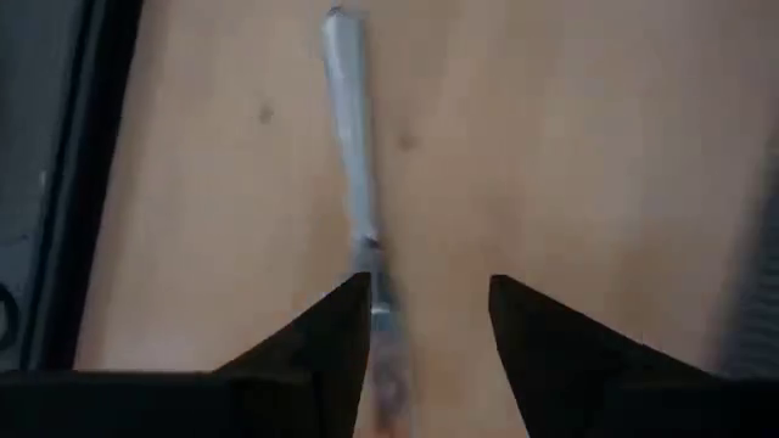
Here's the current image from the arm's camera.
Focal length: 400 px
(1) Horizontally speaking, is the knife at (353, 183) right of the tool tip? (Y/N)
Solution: N
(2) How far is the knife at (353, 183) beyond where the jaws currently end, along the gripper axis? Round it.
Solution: 3in
